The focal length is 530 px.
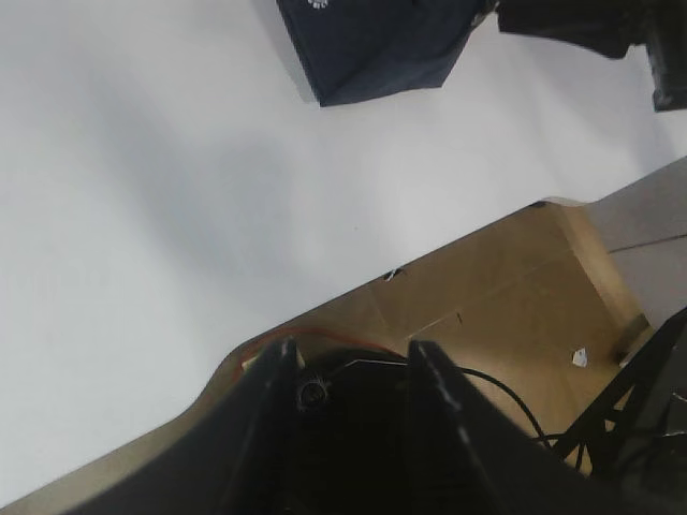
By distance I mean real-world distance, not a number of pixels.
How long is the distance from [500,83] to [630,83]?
0.174m

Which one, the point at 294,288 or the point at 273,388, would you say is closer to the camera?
the point at 273,388

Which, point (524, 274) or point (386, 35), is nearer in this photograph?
point (386, 35)

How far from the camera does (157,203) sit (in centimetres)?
38.3

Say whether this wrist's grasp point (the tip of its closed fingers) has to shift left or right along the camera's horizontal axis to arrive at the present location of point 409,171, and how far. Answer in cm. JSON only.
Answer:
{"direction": "right", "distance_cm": 5.5}

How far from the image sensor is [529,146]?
20.18 inches

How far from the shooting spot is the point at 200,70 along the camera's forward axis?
1.358 feet

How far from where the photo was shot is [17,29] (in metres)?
0.375

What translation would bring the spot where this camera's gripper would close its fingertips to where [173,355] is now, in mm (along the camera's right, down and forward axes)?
(-121, 45, 248)

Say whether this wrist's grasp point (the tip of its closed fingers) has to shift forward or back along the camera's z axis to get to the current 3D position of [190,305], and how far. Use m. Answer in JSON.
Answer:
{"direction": "forward", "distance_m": 0.258}

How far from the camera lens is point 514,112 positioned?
0.515 metres

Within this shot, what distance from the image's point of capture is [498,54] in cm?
52.2

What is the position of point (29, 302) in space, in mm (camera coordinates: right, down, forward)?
(-203, 40, 344)

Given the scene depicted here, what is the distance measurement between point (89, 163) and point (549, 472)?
376 millimetres

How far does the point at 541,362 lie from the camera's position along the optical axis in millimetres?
1353

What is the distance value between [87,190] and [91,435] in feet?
0.534

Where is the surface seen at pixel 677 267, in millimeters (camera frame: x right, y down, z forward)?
(784, 65, 1250)

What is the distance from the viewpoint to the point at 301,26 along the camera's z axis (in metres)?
0.411

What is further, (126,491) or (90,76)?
(90,76)

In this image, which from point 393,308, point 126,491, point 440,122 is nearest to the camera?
point 126,491

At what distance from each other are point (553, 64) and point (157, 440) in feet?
1.638

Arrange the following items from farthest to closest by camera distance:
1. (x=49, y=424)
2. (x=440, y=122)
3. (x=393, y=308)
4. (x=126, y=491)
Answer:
(x=393, y=308) > (x=440, y=122) > (x=49, y=424) > (x=126, y=491)

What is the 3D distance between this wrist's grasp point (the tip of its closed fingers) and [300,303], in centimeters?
28.7

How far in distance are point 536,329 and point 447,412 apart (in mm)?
1383

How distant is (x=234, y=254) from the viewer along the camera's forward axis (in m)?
0.395

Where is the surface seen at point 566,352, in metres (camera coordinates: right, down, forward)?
(0.579, 0.293, 1.383)

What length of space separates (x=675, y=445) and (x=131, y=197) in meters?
0.560
